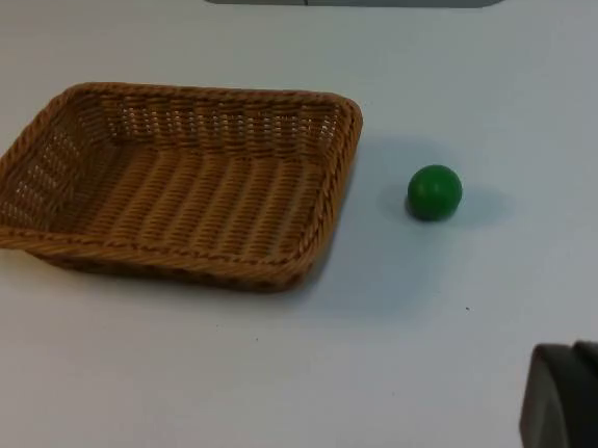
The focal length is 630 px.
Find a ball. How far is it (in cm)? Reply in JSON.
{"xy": [434, 193], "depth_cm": 49.5}
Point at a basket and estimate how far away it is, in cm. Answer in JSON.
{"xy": [209, 93], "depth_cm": 57.4}
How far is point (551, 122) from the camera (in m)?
0.58
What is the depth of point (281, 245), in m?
0.52
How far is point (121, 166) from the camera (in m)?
0.61
